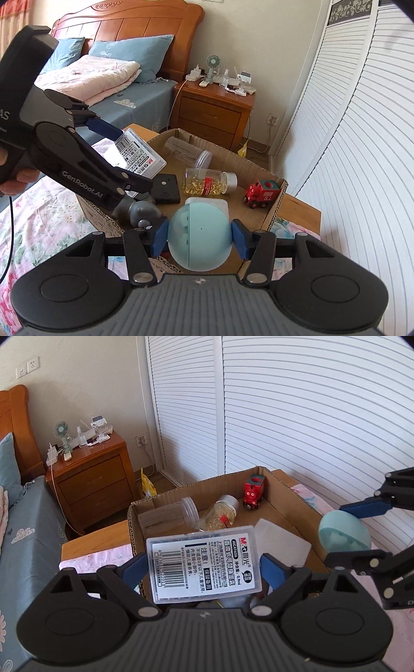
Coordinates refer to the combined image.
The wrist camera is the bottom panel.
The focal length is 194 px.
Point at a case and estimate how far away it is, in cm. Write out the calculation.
Pixel: (204, 563)
Edges: (200, 532), (209, 600)
Apparent span = √((209 − 200)² + (600 − 532)²) = 69 px
Actual span ≈ 5.2 cm
Depth = focal length × actual span ÷ apparent span = 194 × 5.2 ÷ 69 = 14.6 cm
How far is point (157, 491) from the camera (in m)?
1.362
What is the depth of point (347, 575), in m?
0.073
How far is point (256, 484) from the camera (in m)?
0.326
